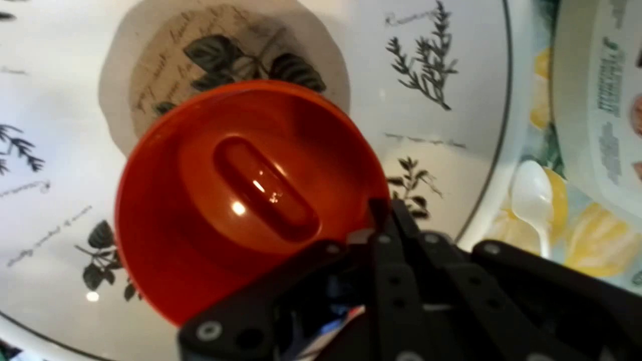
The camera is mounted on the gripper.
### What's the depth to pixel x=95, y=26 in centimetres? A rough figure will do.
21 cm.

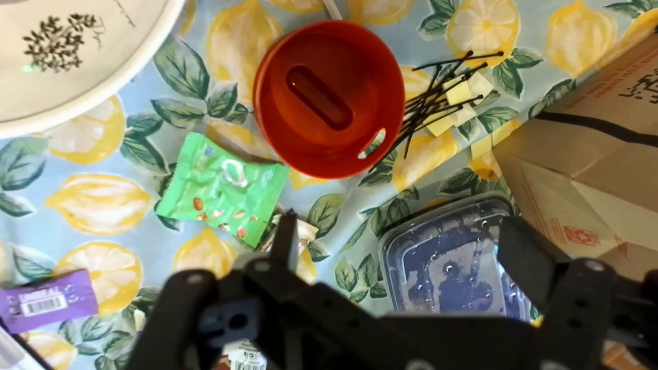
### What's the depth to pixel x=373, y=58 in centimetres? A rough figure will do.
33 cm.

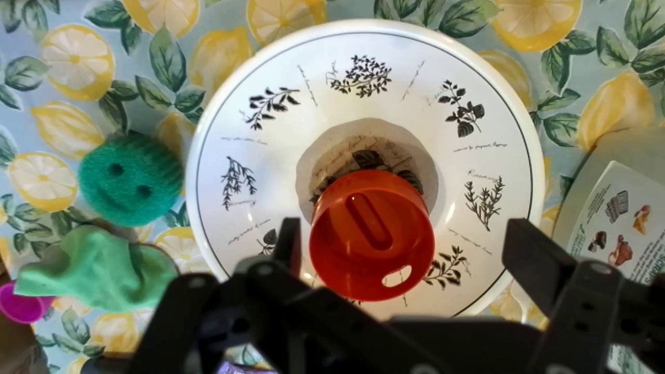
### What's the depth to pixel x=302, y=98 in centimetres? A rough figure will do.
37 cm.

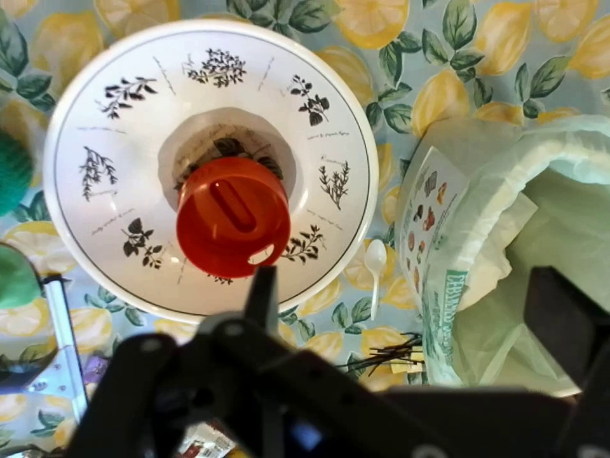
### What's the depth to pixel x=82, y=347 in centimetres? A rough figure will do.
62 cm.

